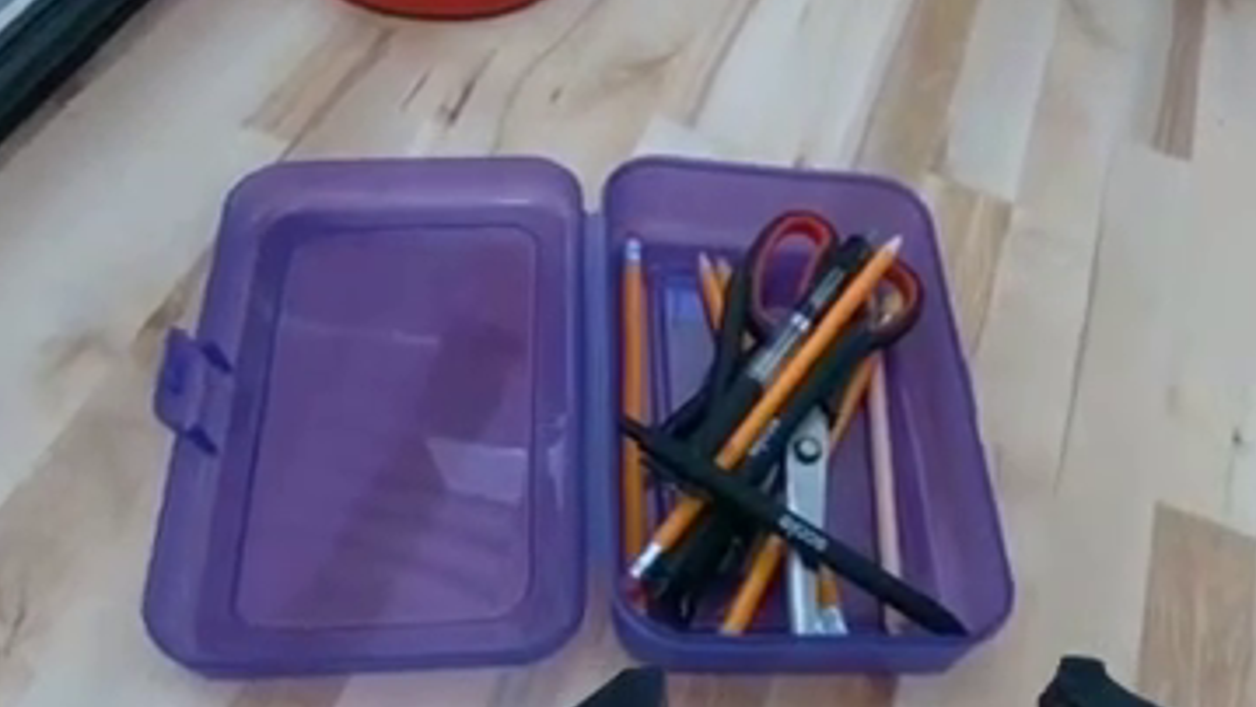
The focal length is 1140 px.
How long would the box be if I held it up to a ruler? About 29.2 centimetres
